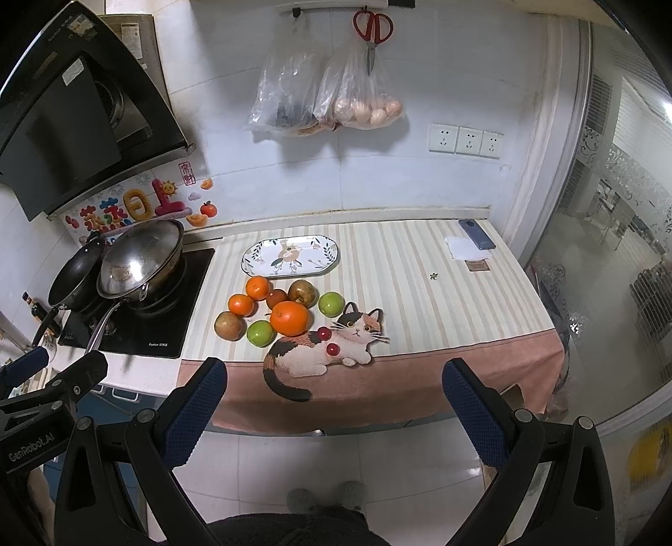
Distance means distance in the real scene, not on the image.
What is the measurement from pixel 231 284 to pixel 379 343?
43.1cm

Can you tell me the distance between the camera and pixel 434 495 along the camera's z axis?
812 mm

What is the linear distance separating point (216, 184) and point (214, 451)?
47.18 inches

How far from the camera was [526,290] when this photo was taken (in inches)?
23.69

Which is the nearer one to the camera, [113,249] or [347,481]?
[113,249]

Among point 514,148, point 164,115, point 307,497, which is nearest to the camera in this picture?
point 164,115

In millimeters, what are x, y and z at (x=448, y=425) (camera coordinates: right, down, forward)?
(559, 685, 1044)

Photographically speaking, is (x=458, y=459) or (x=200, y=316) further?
(x=458, y=459)

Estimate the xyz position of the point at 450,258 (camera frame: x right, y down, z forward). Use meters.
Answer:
(0.339, -0.079, 0.702)

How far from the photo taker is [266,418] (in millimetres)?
516

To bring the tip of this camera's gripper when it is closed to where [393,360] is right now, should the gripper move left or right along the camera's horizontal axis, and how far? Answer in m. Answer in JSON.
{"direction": "right", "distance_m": 0.122}

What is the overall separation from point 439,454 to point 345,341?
91.2 centimetres

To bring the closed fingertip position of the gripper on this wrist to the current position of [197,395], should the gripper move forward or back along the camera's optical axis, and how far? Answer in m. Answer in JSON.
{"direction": "back", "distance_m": 0.047}

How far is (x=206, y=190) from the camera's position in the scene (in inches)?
27.70

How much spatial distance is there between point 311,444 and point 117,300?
3.246 ft

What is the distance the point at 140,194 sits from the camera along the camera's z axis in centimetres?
66.2

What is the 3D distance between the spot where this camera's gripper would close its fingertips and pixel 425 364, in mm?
438

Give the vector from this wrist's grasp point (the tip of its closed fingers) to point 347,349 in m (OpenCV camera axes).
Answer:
(0.026, 0.100, 0.410)

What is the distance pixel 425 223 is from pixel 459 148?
0.283 m

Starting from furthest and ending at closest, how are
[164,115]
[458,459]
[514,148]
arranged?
[458,459]
[514,148]
[164,115]

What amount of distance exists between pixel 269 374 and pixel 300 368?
0.220 ft

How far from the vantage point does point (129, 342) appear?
0.555m

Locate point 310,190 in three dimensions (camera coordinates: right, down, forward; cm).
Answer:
(-7.4, -28.8, 74.6)

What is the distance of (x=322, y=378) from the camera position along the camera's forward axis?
1.639 ft

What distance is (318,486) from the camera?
893mm

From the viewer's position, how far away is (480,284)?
2.074 ft

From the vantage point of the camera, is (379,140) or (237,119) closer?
(237,119)
